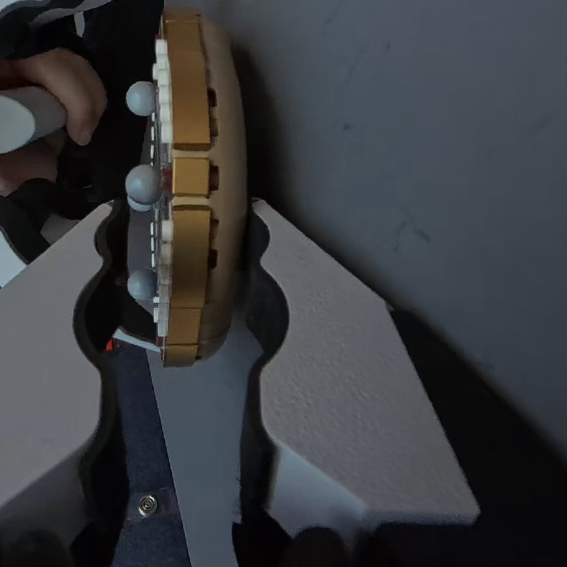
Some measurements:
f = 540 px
<question>Assess if the spot at pixel (185, 2) is at a larger distance from the camera than the build seen at (187, 91).
a. No b. Yes</question>
<answer>b.</answer>
<question>If you measured from the camera, would the spot at pixel (113, 555) or the spot at pixel (514, 6) be closer?
a. the spot at pixel (113, 555) b. the spot at pixel (514, 6)</question>
<answer>b.</answer>
<question>Is the spot at pixel (287, 213) farther from the camera than the spot at pixel (261, 525)?
a. No b. Yes</question>
<answer>a.</answer>
<question>Of the spot at pixel (258, 30) and the spot at pixel (473, 331), which is a longer way from the camera?
a. the spot at pixel (473, 331) b. the spot at pixel (258, 30)</question>
<answer>b.</answer>
<question>how far is it the build seen at (187, 91) to the spot at pixel (514, 6)
a. 6.5cm b. 3.0cm c. 0.6cm d. 1.4cm</question>
<answer>a.</answer>
<question>Straight-line distance, the spot at pixel (287, 213) to the spot at pixel (185, 2)?
a. 11.9cm b. 8.1cm</question>
<answer>a.</answer>
<question>Tell me how far it is between the spot at pixel (258, 30) and the spot at pixel (113, 555).
a. 24.5cm b. 13.0cm</question>
<answer>a.</answer>
